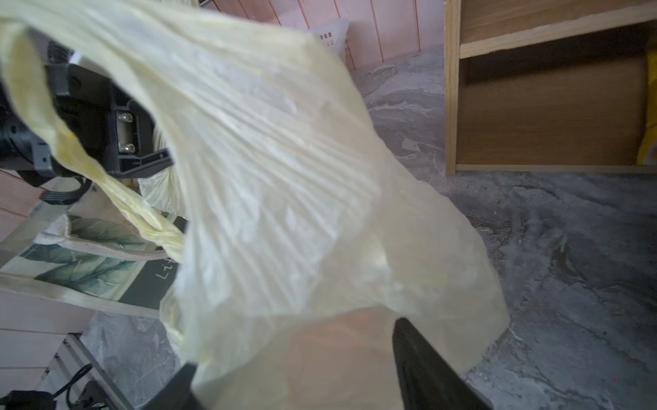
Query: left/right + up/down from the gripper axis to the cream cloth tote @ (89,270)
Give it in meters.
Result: 0.266 m to the left, then 0.107 m down
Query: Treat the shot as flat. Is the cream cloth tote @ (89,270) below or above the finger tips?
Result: above
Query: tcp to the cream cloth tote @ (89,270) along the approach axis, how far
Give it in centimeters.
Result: approx. 15.3 cm
